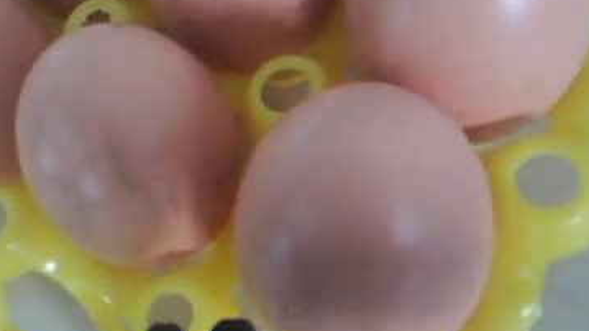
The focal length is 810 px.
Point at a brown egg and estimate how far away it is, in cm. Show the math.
Position in the image: (128, 131)
Edge pixels: (67, 37), (191, 253)
Apparent span = sqrt((191 - 67)^2 + (253 - 37)^2) = 249 px
Actual span ≈ 4.9 cm
Distance from the camera = focal length * actual span / apparent span = 810 * 4.9 / 249 = 15.9 cm
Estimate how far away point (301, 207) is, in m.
0.131
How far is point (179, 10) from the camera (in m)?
0.164
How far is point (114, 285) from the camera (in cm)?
17.3
